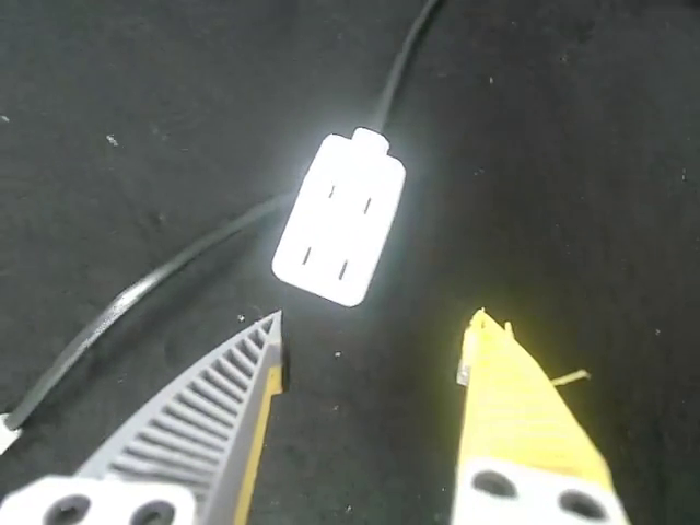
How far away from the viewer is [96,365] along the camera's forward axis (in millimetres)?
174

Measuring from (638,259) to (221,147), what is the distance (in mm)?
154

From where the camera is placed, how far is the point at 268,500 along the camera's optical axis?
6.73 inches

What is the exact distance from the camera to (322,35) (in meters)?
0.18

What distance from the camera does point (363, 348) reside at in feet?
0.57

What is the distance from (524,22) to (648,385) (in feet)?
0.45

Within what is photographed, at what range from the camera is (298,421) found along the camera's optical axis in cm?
17.3

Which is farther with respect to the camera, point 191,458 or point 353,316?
point 353,316

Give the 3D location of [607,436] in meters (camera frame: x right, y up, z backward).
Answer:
(0.094, -0.063, -0.173)

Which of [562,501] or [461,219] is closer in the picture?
[562,501]

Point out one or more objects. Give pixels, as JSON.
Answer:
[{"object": "white outlet socket", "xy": [340, 219]}, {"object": "black cord", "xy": [399, 66]}]

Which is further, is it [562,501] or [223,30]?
[223,30]

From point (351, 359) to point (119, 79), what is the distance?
5.15 inches

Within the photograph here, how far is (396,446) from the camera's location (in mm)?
173

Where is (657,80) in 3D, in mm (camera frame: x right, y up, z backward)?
(117, 64, -182)

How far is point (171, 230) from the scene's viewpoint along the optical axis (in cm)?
17.8

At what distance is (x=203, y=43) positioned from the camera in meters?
0.18

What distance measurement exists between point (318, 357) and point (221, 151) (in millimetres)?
81
